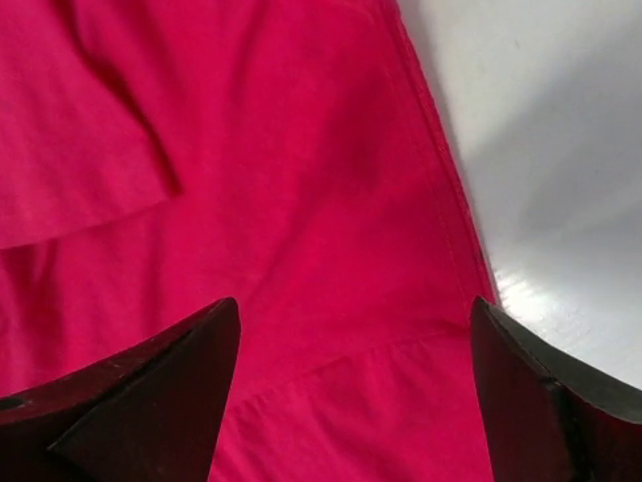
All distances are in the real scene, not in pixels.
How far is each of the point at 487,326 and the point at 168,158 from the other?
0.463 ft

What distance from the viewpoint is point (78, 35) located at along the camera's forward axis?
0.202m

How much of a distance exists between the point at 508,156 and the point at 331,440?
0.454 ft

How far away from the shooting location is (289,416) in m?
0.227

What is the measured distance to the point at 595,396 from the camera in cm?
7.6

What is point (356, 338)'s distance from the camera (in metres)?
0.200

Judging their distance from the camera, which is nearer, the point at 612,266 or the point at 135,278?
the point at 612,266

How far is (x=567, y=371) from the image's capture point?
88 millimetres

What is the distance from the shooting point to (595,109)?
0.144m

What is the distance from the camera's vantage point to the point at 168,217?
0.217 meters

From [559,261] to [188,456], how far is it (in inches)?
4.81

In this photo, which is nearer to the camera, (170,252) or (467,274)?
(467,274)

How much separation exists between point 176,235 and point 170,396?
0.124 metres

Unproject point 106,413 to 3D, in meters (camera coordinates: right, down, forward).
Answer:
(-0.032, 0.026, 0.079)

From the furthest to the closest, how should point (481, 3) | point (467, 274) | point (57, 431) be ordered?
1. point (467, 274)
2. point (481, 3)
3. point (57, 431)

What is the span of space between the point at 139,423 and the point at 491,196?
122mm

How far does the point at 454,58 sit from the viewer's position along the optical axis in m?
0.157

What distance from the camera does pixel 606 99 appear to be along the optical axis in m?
0.141

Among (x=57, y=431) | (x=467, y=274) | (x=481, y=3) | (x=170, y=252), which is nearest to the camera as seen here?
(x=57, y=431)

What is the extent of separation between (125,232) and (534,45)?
6.85 inches

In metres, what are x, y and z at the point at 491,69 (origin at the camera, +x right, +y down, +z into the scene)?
(0.051, -0.052, 0.153)

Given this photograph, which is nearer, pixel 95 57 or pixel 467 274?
pixel 467 274

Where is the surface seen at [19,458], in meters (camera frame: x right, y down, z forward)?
(-0.034, 0.024, 0.061)
